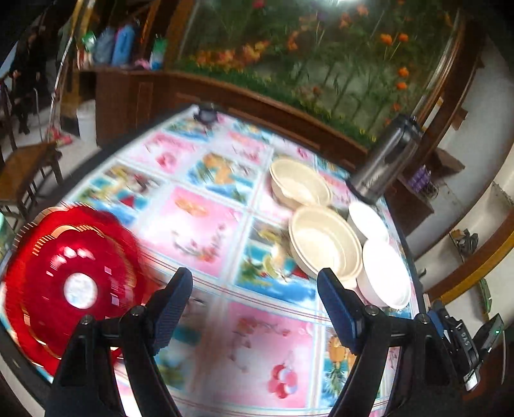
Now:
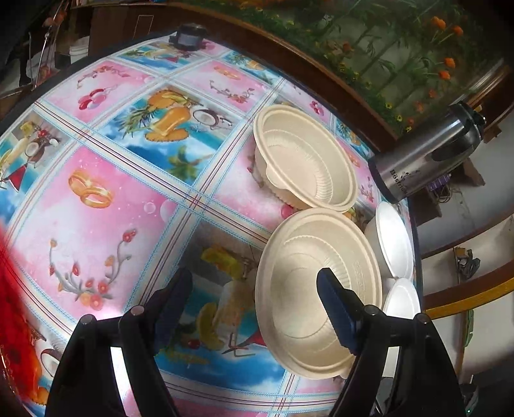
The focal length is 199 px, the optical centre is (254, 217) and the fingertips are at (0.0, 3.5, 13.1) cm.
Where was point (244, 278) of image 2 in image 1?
[281, 244]
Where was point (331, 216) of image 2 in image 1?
[318, 209]
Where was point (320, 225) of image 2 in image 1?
[313, 213]
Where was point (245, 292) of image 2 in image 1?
[283, 250]
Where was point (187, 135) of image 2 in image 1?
[234, 181]
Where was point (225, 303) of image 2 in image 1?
[275, 254]
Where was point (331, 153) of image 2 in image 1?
[314, 180]
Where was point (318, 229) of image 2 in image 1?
[313, 216]
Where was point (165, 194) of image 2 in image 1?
[234, 209]
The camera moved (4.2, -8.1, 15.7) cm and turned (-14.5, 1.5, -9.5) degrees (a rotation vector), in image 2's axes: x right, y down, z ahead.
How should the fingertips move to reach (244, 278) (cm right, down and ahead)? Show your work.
Match in image 1: (281, 244)
Lens distortion: small
Without the rotation = (281, 244) rotated by (14.5, -1.5, 9.5) degrees = (275, 197)
Shift in y = 197 - 278 = -81 px
Pixels from centre = 197 - 217 = -20 px
Depth = (focal length · move down - pixels from centre · move ahead) / shift = (199 · (-8.1) - (-20) · 15.7) / (-81) = (-1611.9 - (-314)) / (-81) = -1297.9 / (-81) = 16.0 cm
Right of the camera ≈ -0.9 cm
Down from the camera ≈ 5.1 cm
From the fingertips = (right, down, depth) - fingertips = (-0.9, 5.1, 16.0) - (0.0, 3.5, 13.1) = (-0.9, 1.6, 2.9) cm
If I closed now, would that point be between the fingertips? no
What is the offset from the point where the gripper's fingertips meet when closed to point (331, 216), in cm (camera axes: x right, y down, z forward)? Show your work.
Match in image 1: (318, 209)
Lens distortion: small
Without the rotation = (318, 209) rotated by (14.5, -1.5, 9.5) degrees = (319, 168)
Shift in y = 168 - 216 = -48 px
Pixels from centre = 168 - 217 = -49 px
Depth = (focal length · move down - pixels from centre · move ahead) / shift = (199 · (-8.1) - (-49) · 15.7) / (-48) = (-1611.9 - (-769.3)) / (-48) = -842.6 / (-48) = 17.6 cm
Right of the camera ≈ 7.1 cm
Down from the camera ≈ -0.1 cm
From the fingertips = (right, down, depth) - fingertips = (7.1, -0.1, 17.6) - (0.0, 3.5, 13.1) = (7.1, -3.6, 4.5) cm
If I closed now, would that point be between the fingertips? no
